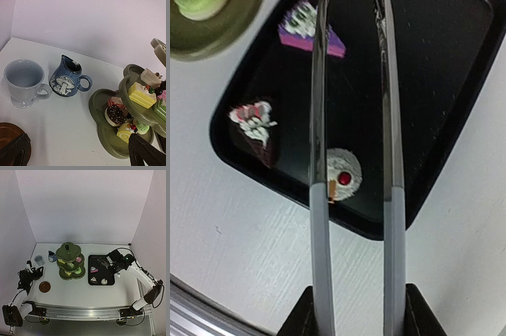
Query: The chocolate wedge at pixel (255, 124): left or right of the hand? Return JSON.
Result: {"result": "left"}
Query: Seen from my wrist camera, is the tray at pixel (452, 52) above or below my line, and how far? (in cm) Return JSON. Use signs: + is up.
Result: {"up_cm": 5.5}
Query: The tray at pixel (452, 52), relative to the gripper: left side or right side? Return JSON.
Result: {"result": "right"}
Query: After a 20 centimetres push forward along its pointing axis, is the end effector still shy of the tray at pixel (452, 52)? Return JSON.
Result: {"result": true}
